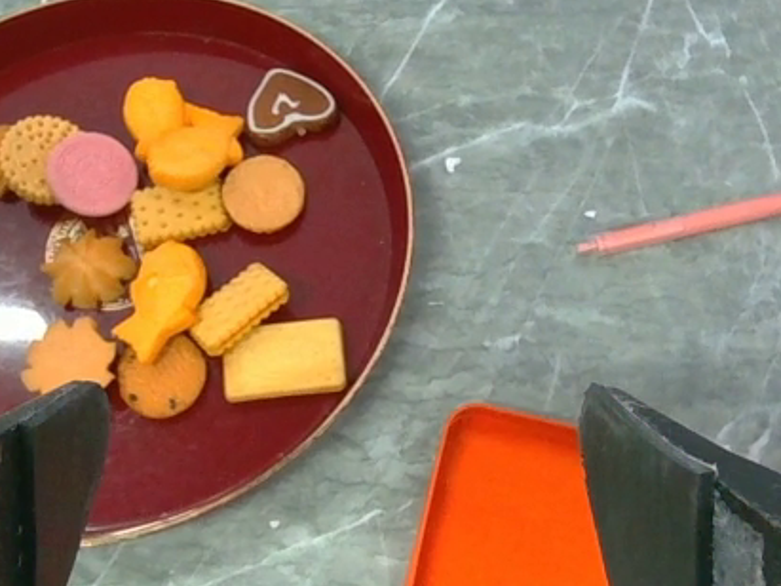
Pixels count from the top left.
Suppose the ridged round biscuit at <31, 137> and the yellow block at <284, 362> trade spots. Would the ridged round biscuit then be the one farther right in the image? yes
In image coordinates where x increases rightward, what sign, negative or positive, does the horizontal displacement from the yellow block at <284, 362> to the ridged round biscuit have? negative
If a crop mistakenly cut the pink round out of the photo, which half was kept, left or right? right
